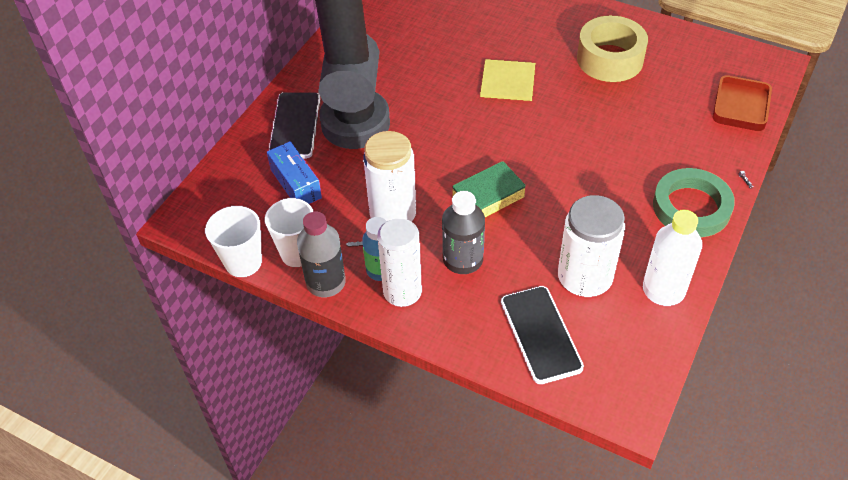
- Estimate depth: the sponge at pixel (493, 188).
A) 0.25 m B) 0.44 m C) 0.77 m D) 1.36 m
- D
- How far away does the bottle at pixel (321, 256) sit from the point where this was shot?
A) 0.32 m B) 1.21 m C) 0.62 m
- B
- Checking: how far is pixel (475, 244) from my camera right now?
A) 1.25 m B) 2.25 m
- A
